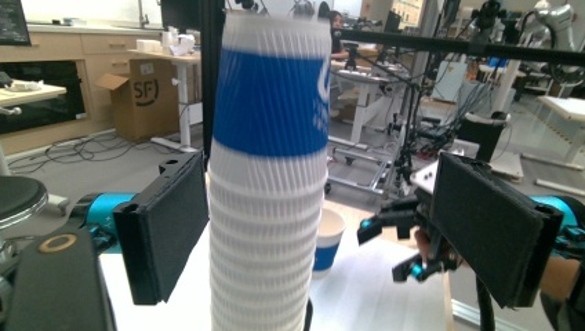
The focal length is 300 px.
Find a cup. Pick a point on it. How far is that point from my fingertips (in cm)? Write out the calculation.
Where the fingertips would meet: pixel (318, 185), depth ≈ 11.4 cm
Cup: pixel (331, 224), depth ≈ 46.8 cm
Forward = object depth − fingertip depth = 46.8 − 11.4 = 35.4 cm
Right of the fingertips ≈ 5.2 cm
Down from the fingertips ≈ 8.4 cm
Distance = √(forward² + right² + down²) = √(35.4² + 5.2² + 8.4²) = 36.8 cm
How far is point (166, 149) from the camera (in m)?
2.384
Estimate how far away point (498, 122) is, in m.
2.492
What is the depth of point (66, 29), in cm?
217.0
